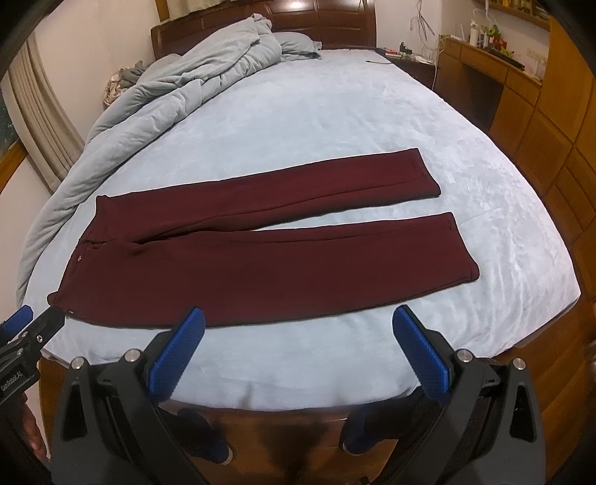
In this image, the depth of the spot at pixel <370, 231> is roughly 37 cm.
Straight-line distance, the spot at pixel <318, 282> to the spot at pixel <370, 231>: 12 cm.
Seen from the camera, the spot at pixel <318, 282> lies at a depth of 33 cm.
